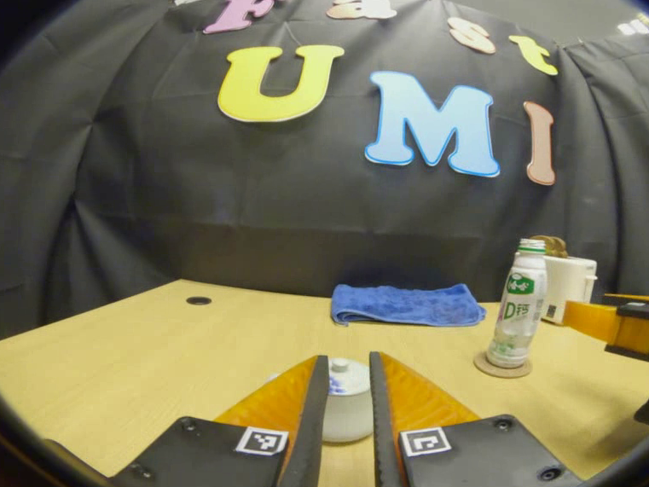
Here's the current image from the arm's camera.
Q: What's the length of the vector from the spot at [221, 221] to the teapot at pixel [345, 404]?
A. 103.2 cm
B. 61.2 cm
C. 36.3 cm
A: B.
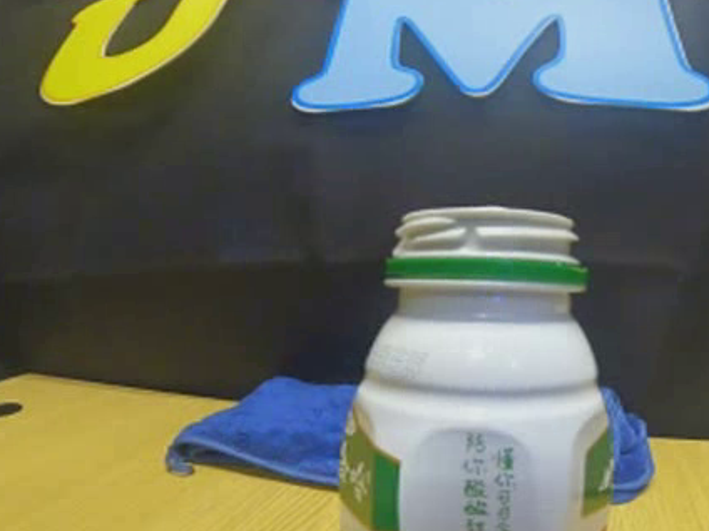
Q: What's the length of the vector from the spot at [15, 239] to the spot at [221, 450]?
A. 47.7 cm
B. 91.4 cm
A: A.
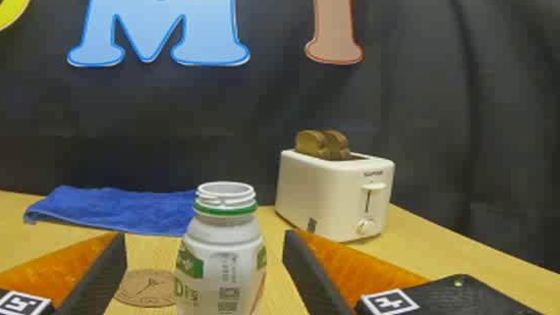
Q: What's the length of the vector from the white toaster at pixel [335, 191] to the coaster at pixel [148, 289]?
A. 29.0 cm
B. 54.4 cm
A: A.
